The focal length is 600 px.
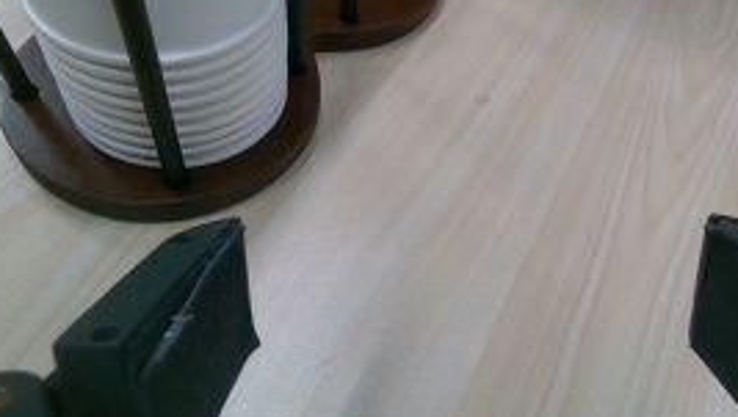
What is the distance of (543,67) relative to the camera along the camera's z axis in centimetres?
25.8

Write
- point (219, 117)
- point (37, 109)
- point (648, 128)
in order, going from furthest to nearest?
point (648, 128), point (37, 109), point (219, 117)

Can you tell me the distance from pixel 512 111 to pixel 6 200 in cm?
18.2

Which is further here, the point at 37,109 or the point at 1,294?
the point at 37,109

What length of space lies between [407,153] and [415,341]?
74 millimetres

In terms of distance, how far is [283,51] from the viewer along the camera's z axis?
20.2 centimetres

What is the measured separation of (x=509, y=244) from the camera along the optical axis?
20.5 cm

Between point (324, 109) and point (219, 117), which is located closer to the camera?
point (219, 117)

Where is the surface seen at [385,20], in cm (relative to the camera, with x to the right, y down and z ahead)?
(0.7, -7.8, 25.0)

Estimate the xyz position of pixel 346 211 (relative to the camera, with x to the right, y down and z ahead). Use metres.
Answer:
(-0.007, 0.001, 0.207)

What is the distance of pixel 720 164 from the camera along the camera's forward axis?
0.235 metres

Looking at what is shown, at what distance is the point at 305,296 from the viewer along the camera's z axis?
18.8 centimetres

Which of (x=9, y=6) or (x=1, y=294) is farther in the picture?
(x=9, y=6)

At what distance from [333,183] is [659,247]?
11.9cm

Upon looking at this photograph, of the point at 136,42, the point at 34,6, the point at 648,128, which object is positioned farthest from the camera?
the point at 648,128

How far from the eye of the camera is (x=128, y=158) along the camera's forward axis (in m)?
0.195

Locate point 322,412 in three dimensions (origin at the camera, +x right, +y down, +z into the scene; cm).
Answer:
(-1.3, 5.7, 16.8)

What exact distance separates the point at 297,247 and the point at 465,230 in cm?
5.8

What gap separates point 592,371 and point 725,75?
17.1 centimetres

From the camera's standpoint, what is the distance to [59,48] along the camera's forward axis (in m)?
0.166

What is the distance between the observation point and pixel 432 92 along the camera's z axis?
243 mm

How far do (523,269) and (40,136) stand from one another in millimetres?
164

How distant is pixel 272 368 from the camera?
17.4cm
